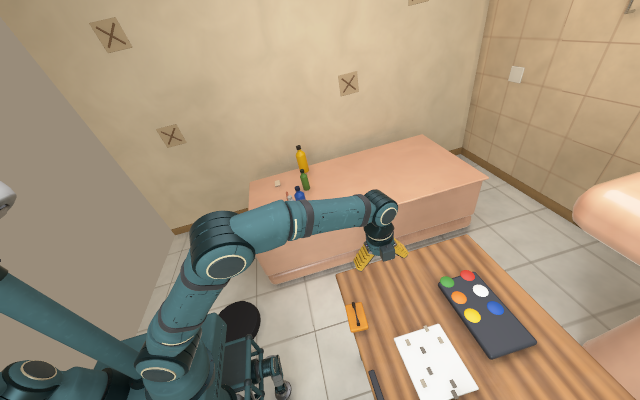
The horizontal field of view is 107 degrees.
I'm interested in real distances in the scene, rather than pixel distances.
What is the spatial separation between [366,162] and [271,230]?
1.894 m

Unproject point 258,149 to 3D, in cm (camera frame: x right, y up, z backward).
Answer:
(-60.5, 49.7, -236.7)

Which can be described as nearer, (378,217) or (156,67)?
(378,217)

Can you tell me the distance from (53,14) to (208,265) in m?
2.359

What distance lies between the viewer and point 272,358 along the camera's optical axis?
3.734 feet

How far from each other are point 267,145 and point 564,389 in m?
2.321

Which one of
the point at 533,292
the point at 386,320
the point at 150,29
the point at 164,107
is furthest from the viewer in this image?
the point at 164,107

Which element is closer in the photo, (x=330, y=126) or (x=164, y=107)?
(x=164, y=107)

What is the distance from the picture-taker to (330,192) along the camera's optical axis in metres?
1.931

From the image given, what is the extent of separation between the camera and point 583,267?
1.614 meters

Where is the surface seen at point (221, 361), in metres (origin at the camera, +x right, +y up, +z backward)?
(-0.310, -0.508, -0.757)

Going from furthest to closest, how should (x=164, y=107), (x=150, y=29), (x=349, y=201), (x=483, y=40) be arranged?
(x=483, y=40), (x=164, y=107), (x=150, y=29), (x=349, y=201)

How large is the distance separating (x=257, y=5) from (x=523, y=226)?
267.1 centimetres

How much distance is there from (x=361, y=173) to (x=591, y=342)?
1.633 m

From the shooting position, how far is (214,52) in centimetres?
185.3

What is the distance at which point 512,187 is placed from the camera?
2.321 m

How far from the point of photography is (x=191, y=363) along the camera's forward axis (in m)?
0.564

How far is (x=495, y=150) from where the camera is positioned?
2417 mm

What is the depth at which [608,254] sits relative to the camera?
1.650 metres

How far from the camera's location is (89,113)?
1.909 meters

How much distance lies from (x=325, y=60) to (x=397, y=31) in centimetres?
65.4

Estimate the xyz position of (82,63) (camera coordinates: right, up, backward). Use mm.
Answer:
(-1707, 981, -1729)
